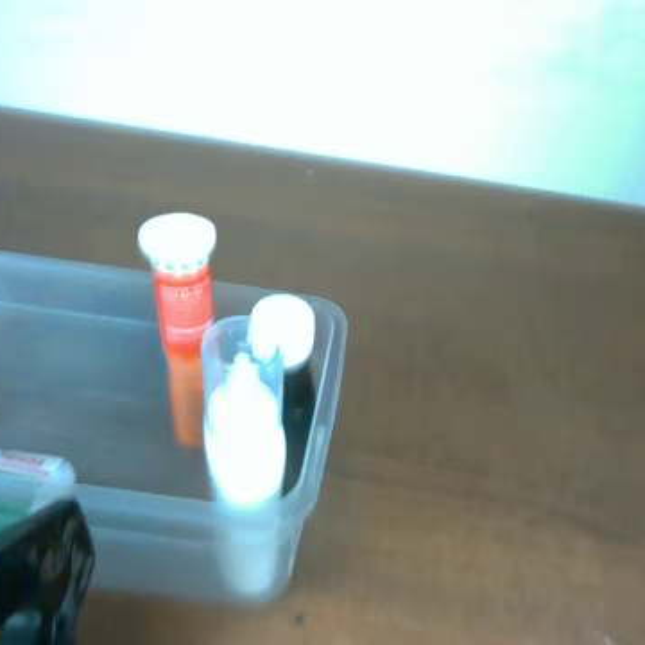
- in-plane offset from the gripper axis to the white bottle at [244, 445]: 4.8 centimetres to the left / 6.5 centimetres down
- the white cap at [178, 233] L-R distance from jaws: 8.9 centimetres to the left
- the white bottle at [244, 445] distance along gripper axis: 11.1 centimetres
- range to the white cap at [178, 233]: 26.8 centimetres
